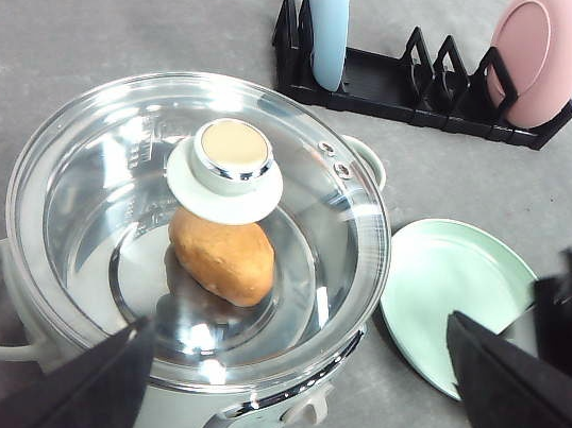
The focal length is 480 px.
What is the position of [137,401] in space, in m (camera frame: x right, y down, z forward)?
(-0.034, 0.044, 0.115)

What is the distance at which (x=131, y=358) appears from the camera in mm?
110

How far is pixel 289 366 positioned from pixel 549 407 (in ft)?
0.70

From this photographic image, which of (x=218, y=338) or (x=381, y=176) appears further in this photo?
(x=381, y=176)

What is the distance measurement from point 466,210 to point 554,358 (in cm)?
31.8

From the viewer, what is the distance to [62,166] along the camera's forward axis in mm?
326

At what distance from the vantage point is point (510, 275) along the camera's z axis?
547 mm

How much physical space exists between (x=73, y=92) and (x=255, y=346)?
0.34 meters

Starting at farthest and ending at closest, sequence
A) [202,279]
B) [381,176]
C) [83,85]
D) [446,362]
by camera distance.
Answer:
[83,85], [446,362], [381,176], [202,279]

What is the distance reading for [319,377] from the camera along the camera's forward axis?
291 mm

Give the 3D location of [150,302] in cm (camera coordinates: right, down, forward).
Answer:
(-10.7, 7.0, 38.9)

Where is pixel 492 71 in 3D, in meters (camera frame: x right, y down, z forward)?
(0.297, -0.205, 0.683)

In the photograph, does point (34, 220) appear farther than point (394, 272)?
No

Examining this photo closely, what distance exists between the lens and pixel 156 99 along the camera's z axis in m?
0.38

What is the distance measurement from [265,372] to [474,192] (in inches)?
17.40

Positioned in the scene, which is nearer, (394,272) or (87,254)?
(87,254)

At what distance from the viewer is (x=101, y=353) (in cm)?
10.5

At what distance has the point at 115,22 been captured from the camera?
61.6 centimetres

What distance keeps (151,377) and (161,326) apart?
0.13 meters

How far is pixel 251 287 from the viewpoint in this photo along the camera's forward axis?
1.163 ft

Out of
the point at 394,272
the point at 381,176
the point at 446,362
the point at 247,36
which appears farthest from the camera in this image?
the point at 247,36

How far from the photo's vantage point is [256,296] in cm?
36.3

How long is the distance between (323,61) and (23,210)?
0.36 m
